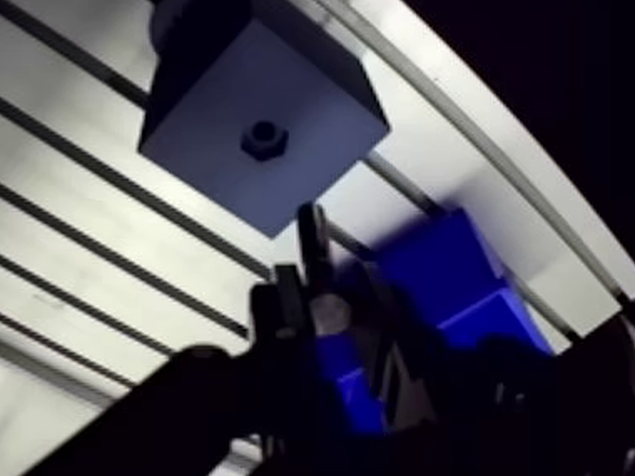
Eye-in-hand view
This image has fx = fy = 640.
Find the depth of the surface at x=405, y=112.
33.4 centimetres.
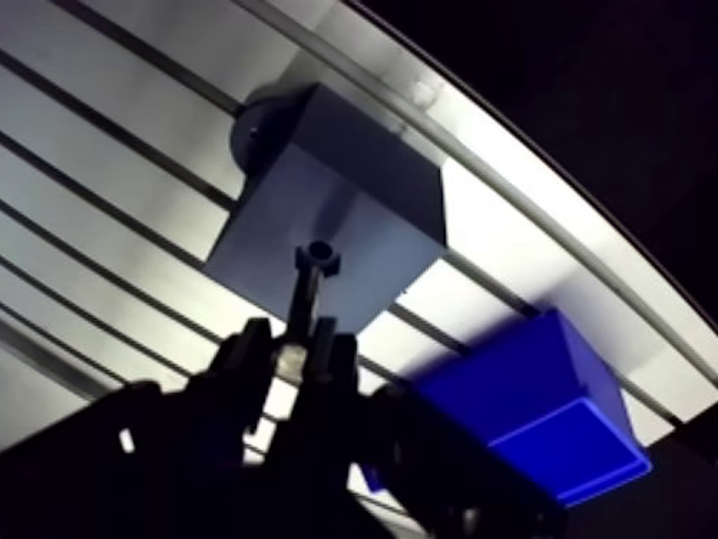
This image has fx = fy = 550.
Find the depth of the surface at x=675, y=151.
115.3 centimetres.
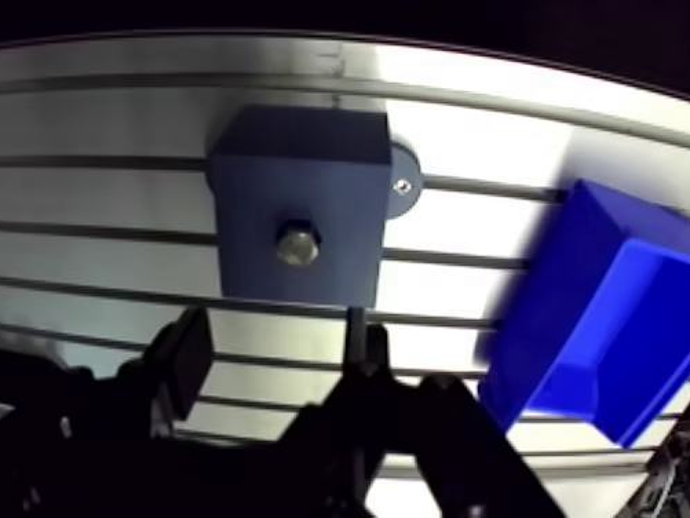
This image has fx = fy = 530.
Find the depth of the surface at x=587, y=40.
105.6 centimetres.
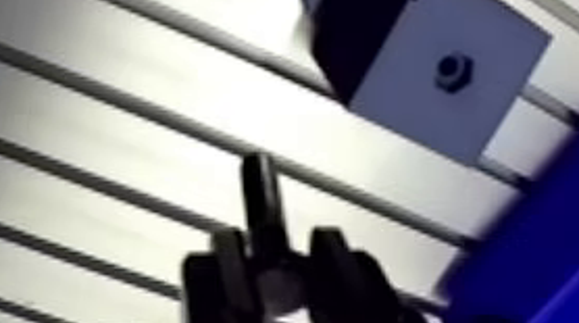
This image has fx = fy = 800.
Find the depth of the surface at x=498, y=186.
47.4 centimetres.
